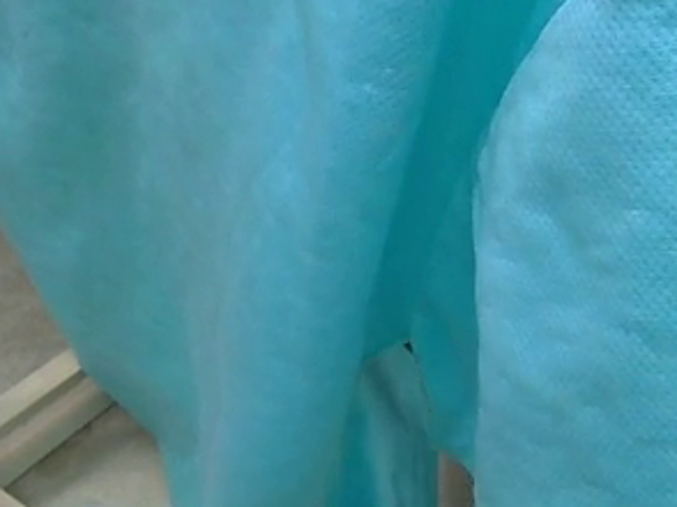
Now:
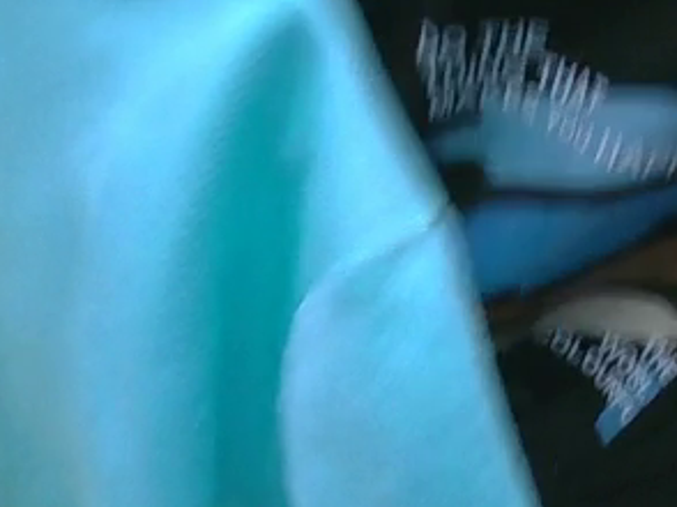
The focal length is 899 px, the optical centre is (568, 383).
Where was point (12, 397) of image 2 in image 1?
[140, 187]
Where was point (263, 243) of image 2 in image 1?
out of view
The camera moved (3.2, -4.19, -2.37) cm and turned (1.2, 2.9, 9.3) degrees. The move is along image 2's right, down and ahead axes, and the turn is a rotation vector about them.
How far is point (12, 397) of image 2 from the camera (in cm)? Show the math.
Same point in image 1: (140, 187)
Lens distortion: too large to triangulate
Depth by eye ≈ 33.2 cm
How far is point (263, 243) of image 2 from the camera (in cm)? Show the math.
Same point in image 1: out of view, so can't triangulate
Depth by eye ≈ 17.7 cm
